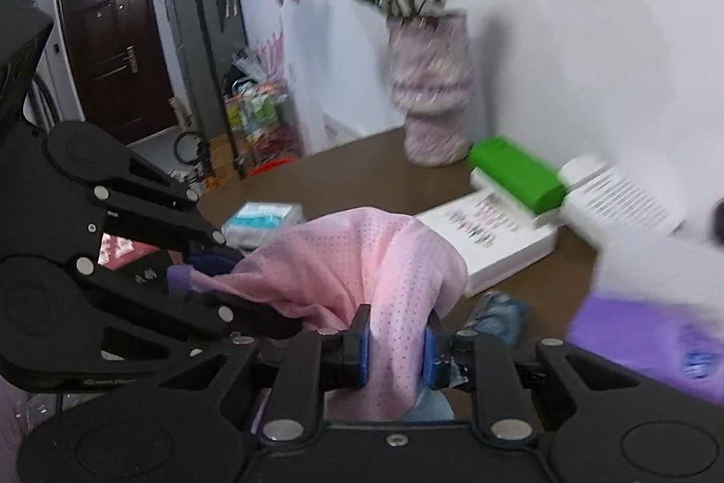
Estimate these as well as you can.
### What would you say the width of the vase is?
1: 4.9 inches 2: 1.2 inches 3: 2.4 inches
1

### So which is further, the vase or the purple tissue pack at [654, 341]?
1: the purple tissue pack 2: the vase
2

